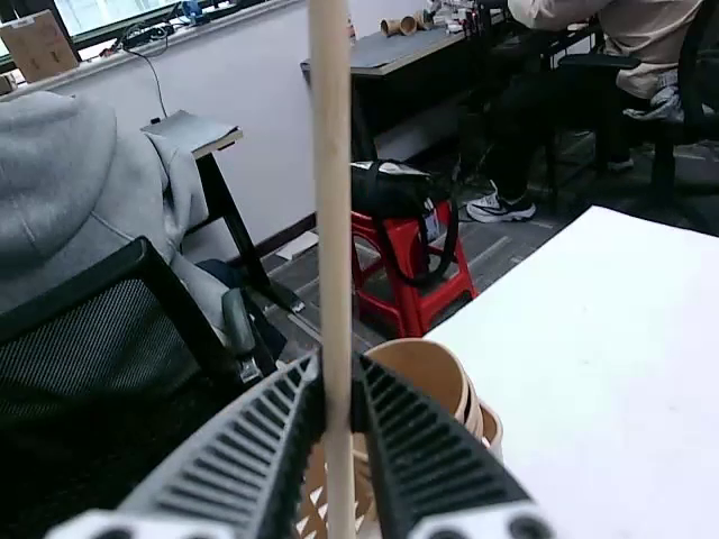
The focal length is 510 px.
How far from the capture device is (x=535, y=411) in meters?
0.451

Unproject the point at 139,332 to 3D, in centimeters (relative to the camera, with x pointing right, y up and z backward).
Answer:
(-27.5, -7.8, -63.4)

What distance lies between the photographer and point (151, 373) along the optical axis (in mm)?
696

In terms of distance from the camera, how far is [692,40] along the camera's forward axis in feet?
4.210

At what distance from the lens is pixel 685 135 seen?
4.662 ft

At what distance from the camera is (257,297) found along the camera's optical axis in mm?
2115

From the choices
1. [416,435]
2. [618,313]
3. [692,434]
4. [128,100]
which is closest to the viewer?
[416,435]

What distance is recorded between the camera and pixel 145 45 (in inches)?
72.69

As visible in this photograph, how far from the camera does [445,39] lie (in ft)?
6.452

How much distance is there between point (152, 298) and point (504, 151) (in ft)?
5.729

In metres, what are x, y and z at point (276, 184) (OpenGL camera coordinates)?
(-0.386, 0.393, -2.330)

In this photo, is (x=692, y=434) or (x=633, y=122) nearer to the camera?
(x=692, y=434)

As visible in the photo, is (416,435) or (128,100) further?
(128,100)

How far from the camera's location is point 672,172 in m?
1.818

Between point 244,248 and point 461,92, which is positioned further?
point 461,92

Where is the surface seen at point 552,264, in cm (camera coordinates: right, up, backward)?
(22.8, 0.7, -60.7)

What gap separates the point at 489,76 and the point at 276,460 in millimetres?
2202

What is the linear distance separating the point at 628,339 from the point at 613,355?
0.025 metres

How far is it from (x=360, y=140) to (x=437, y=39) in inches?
20.45

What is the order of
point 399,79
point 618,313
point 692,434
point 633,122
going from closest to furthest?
point 692,434, point 618,313, point 633,122, point 399,79

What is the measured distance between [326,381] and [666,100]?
1622 mm

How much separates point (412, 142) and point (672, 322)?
218.7 cm

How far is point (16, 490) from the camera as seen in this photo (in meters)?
0.698
